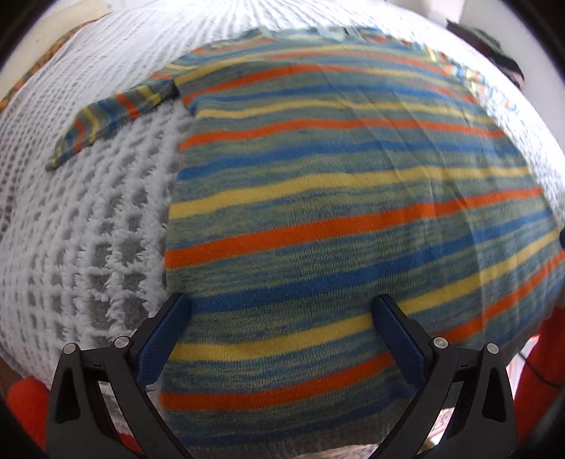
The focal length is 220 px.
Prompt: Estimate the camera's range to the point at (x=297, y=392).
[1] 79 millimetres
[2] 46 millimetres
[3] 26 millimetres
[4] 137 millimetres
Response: [1] 79 millimetres

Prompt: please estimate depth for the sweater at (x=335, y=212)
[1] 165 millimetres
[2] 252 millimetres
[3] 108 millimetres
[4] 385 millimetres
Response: [3] 108 millimetres

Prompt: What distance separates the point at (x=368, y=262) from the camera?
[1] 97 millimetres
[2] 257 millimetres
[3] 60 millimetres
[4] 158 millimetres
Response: [1] 97 millimetres

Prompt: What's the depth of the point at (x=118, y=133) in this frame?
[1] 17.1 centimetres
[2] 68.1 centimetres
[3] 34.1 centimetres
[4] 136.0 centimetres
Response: [1] 17.1 centimetres

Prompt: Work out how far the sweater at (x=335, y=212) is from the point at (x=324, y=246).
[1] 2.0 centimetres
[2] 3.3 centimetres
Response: [1] 2.0 centimetres

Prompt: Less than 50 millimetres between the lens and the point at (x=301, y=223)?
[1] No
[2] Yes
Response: [1] No

